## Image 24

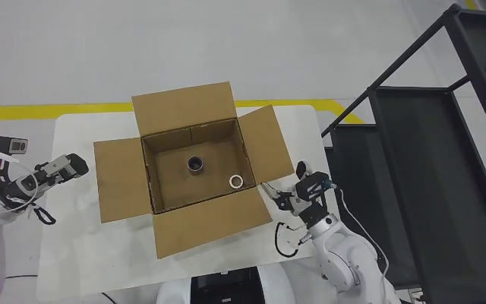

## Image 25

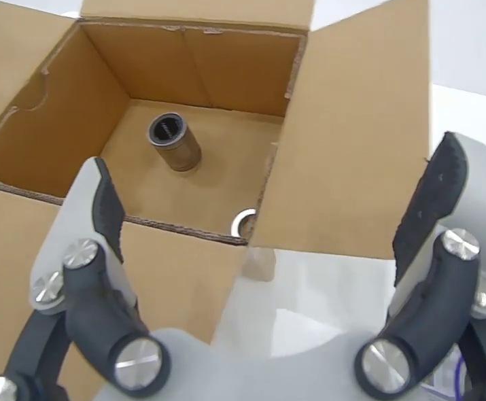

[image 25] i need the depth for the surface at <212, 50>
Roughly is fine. about 38 centimeters
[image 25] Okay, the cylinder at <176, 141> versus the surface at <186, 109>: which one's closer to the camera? the cylinder at <176, 141>
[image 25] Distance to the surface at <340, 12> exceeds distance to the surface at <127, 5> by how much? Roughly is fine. about 100 centimeters
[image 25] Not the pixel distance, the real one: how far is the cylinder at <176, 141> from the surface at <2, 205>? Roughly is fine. about 18 centimeters
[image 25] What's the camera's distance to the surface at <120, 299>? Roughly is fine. about 8 centimeters
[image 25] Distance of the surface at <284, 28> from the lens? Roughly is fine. about 32 centimeters
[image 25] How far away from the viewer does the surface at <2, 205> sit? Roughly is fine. about 30 centimeters
